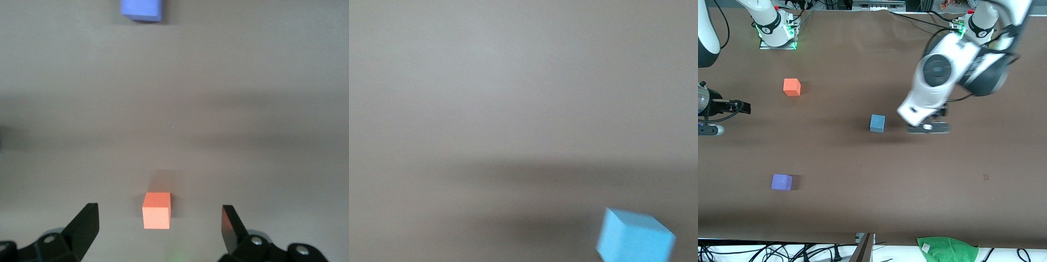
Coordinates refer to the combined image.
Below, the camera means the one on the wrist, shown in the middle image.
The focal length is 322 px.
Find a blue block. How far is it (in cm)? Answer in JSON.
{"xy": [634, 243], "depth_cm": 37.7}
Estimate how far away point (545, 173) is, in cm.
41.7
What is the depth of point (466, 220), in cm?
44.1
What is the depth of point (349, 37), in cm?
39.9
